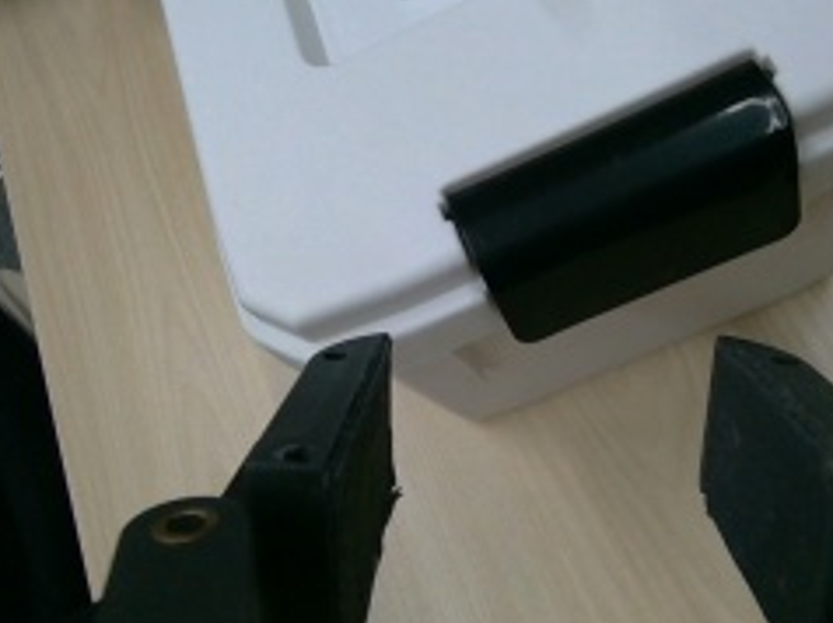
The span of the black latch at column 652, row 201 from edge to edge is 3.6 cm.
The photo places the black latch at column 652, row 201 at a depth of 14.9 cm.
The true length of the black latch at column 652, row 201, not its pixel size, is 6.4 cm.
